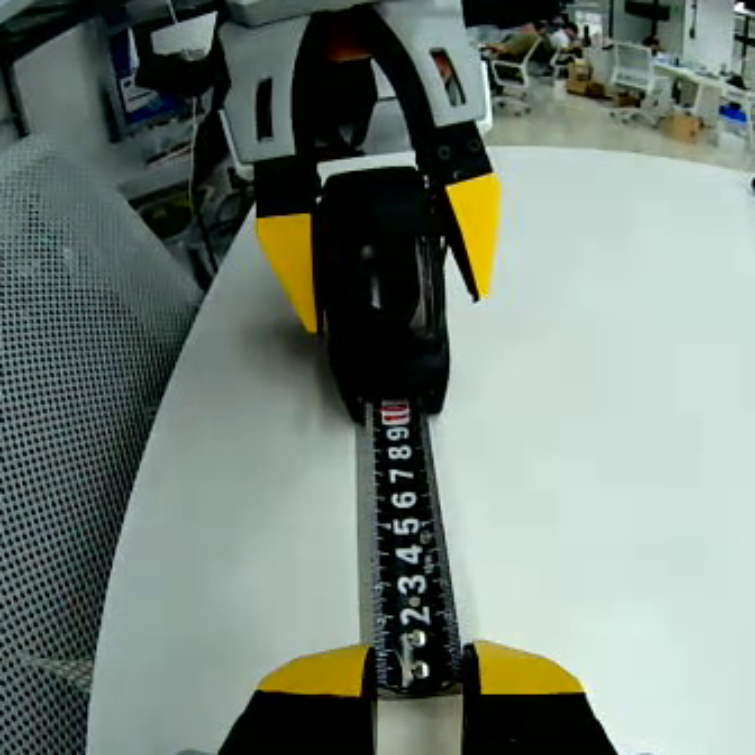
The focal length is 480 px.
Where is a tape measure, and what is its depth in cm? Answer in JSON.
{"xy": [412, 603], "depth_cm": 12.9}
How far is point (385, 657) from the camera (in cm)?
11.6
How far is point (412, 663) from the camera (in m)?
0.115
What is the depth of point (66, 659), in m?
0.130
